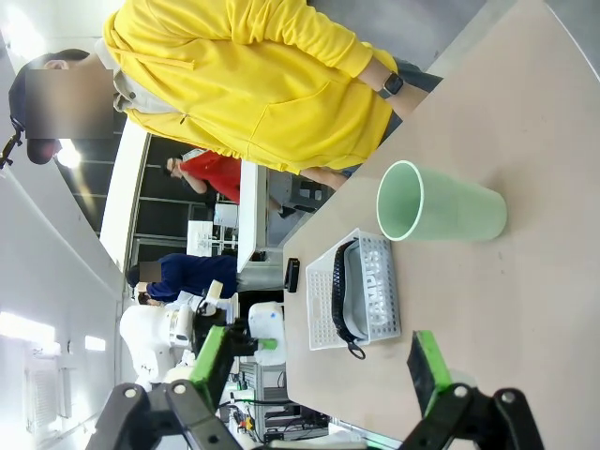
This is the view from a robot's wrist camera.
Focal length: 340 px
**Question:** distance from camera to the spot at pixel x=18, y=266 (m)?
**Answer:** 2.002 metres

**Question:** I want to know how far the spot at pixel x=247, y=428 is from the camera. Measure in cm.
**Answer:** 219.0 centimetres

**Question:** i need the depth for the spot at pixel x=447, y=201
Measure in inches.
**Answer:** 13.1 inches

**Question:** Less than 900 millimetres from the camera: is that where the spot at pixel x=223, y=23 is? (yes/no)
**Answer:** Yes

